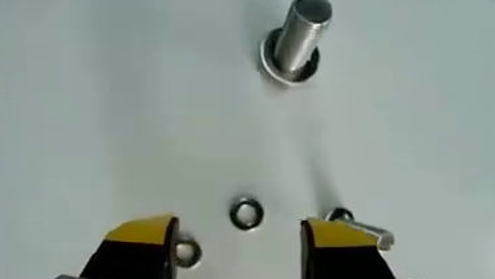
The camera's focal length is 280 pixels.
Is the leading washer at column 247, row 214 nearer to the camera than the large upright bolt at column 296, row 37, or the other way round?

The large upright bolt.

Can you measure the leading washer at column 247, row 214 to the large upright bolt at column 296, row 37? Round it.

0.10 meters.

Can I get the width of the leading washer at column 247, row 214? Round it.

0.02 meters.

